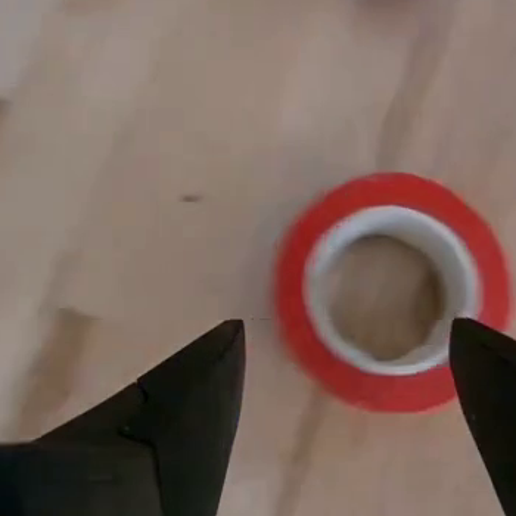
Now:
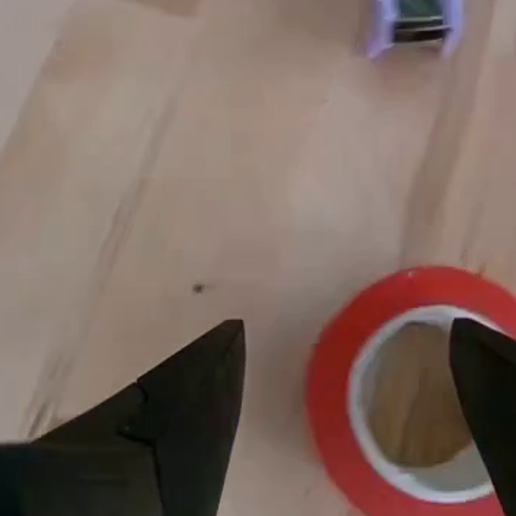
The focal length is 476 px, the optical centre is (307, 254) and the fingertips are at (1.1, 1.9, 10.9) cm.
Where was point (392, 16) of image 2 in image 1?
out of view
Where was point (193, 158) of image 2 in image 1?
[188, 82]
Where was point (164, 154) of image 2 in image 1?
[162, 78]
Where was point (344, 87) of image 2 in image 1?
[330, 20]
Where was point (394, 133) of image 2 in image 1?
[374, 61]
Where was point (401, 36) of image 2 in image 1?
out of view
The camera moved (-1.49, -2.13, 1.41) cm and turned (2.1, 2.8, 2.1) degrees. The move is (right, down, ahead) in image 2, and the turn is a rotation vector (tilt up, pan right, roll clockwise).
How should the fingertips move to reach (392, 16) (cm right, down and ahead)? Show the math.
In image 1: out of view, so can't triangulate
Depth: about 13.4 cm
Right of the camera = (x - centre x) * depth / focal length = (392 - 307) * 13.4 / 476 = 2.4 cm
Down from the camera = (y - centre y) * depth / focal length = (16 - 254) * 13.4 / 476 = -6.7 cm
From the fingertips = (right, down, depth) - fingertips = (2.4, -6.7, 13.4) - (1.1, 1.9, 10.9) = (1.3, -8.6, 2.5) cm
Between the fingers? no
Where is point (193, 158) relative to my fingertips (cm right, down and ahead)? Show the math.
In image 1: (188, 82)
Lens distortion: small
With the camera's turn undone = (188, 82) rotated by (-2.1, -2.8, -2.1) degrees = (159, 104)
Shift in y = 104 - 158 = -54 px
Pixels from centre = 104 - 254 = -150 px
Depth = (focal length * move down - pixels from centre * move ahead) / shift = (476 * (-2.13) - (-150) * 1.41) / (-54) = (-1013.88 - (-211.5)) / (-54) = -802.38 / (-54) = 14.9 cm
Right of the camera = (x - centre x) * depth / focal length = (193 - 307) * 14.9 / 476 = -3.6 cm
Down from the camera = (y - centre y) * depth / focal length = (158 - 254) * 14.9 / 476 = -3.0 cm
From the fingertips = (right, down, depth) - fingertips = (-3.6, -3.0, 14.9) - (1.1, 1.9, 10.9) = (-4.7, -4.9, 4.0) cm
Between the fingers? no
